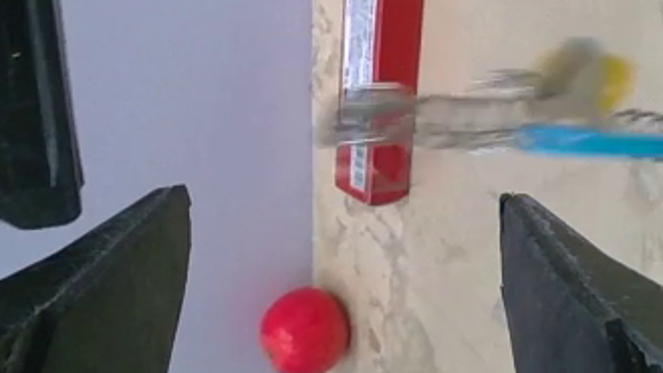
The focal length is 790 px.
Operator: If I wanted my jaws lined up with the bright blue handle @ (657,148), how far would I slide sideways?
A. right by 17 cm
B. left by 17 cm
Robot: A
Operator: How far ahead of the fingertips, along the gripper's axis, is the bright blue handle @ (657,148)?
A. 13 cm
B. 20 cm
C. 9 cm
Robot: B
